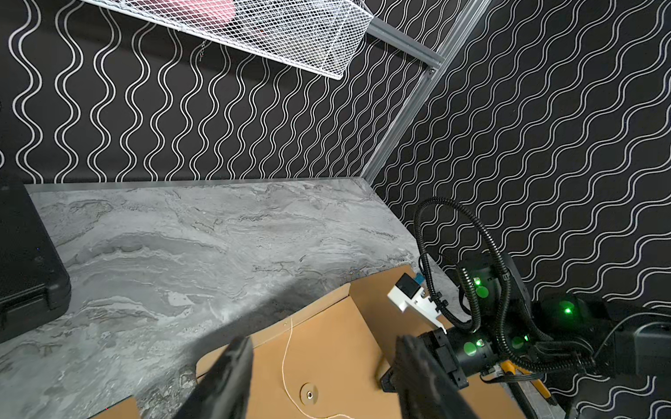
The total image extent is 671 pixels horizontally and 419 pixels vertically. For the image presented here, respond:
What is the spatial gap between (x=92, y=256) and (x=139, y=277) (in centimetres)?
6.6

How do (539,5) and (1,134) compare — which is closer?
(1,134)

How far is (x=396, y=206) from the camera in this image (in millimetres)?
996

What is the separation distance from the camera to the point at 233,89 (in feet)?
1.788

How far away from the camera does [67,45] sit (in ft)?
1.166

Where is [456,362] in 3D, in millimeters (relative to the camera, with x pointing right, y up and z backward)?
(146, -170, -375)

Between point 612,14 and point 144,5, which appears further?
point 612,14

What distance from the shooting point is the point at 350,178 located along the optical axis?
0.950 metres

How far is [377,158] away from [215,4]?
2.456 ft

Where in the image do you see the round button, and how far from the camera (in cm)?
(308, 394), 41.9 cm

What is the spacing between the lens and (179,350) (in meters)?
0.380

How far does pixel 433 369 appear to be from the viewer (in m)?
0.080

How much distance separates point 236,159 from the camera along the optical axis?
0.656 meters

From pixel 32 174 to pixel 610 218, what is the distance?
1.031 meters

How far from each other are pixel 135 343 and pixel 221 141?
0.376m

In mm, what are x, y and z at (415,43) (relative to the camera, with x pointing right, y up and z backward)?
(199, 389, -716)

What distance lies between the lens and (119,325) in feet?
1.193

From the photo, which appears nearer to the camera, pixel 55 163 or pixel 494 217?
pixel 55 163
